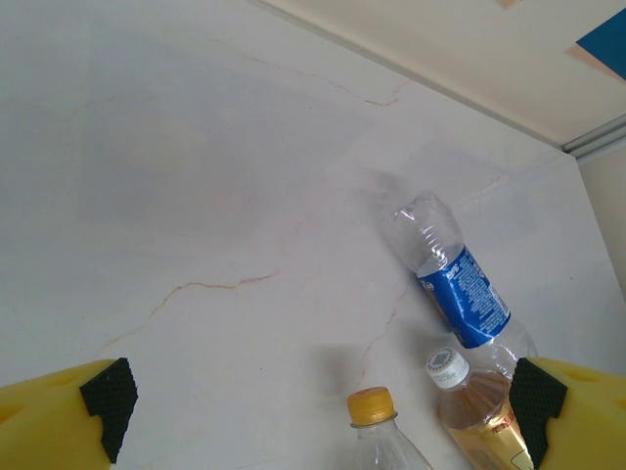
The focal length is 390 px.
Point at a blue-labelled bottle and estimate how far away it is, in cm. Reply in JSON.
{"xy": [460, 295], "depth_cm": 32.6}
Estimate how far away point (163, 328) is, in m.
0.238
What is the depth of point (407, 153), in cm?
43.3
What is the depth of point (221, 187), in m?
0.293
